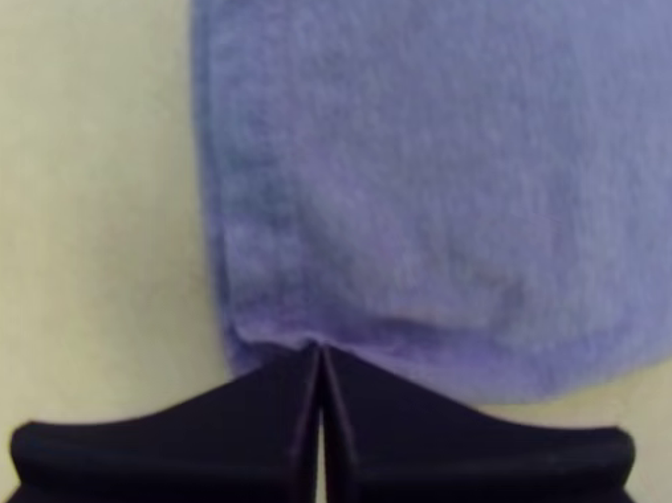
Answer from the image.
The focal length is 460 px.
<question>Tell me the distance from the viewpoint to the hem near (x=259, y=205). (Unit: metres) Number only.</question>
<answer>0.125</answer>
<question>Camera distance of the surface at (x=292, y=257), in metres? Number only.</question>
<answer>0.128</answer>
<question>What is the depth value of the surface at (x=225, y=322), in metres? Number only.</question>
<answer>0.130</answer>
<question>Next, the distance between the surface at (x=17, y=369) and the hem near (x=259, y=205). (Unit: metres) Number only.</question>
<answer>0.101</answer>
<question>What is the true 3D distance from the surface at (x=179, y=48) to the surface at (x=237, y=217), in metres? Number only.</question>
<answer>0.052</answer>
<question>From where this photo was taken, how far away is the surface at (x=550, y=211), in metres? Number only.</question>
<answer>0.136</answer>
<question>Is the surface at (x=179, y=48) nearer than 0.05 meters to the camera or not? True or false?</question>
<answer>False.</answer>
